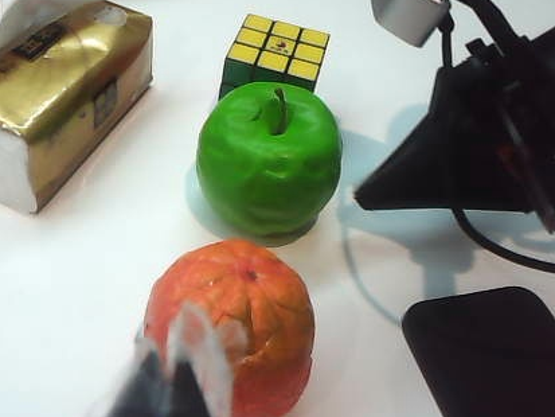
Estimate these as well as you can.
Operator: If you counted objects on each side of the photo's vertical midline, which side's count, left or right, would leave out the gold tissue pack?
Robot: right
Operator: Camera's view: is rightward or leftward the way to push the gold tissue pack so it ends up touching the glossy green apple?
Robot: rightward
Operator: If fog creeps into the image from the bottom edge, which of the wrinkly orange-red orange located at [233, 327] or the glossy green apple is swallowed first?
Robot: the wrinkly orange-red orange
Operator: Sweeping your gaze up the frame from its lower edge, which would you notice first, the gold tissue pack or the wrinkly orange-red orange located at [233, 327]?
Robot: the wrinkly orange-red orange
